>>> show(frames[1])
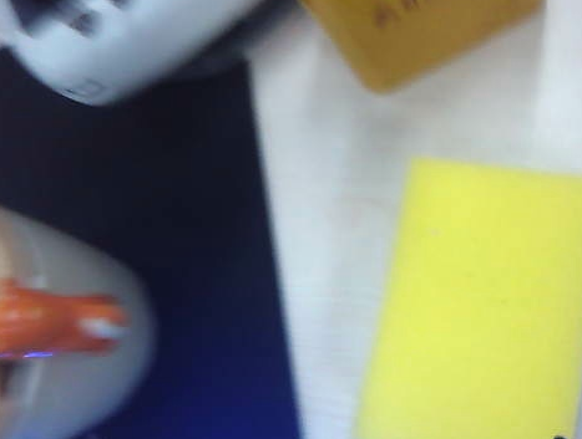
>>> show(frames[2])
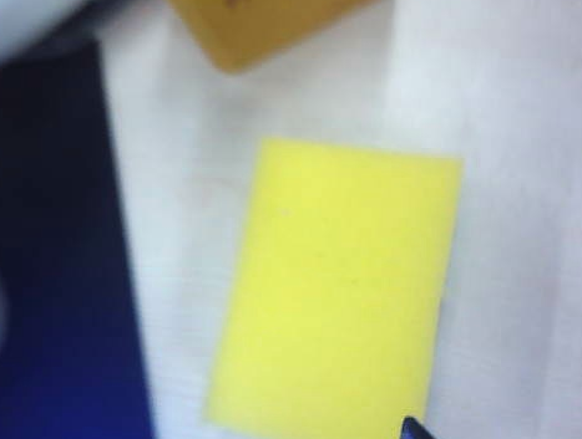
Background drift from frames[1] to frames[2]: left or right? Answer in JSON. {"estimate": "left"}
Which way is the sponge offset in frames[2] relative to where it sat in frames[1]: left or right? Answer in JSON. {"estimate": "left"}
